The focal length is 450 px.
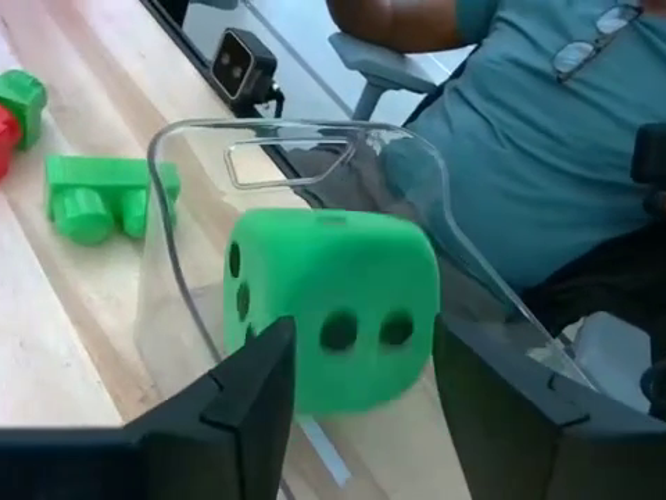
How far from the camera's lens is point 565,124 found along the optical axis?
0.611 meters

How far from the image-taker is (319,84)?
2438 millimetres

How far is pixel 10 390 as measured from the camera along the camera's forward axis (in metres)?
0.178

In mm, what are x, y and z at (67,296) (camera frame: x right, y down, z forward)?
(-128, 22, 214)

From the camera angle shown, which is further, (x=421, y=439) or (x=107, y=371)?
(x=421, y=439)

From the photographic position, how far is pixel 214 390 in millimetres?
68

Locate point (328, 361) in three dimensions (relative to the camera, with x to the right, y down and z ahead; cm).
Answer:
(-0.2, 3.5, 14.1)

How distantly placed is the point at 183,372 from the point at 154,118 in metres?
0.212

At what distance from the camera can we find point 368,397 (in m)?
0.149

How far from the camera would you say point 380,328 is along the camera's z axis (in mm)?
147

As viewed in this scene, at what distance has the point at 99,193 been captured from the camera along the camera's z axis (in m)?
0.228

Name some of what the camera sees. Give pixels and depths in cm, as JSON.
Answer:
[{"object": "seated person", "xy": [545, 139], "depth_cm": 62.5}, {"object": "green die", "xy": [337, 313], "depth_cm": 14.1}]

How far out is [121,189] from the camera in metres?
0.234

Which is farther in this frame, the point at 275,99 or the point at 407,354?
the point at 275,99

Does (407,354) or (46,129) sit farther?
(46,129)

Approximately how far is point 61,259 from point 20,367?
6.0cm

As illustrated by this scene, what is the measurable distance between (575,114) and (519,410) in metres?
0.646

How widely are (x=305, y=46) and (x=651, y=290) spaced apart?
2454 millimetres
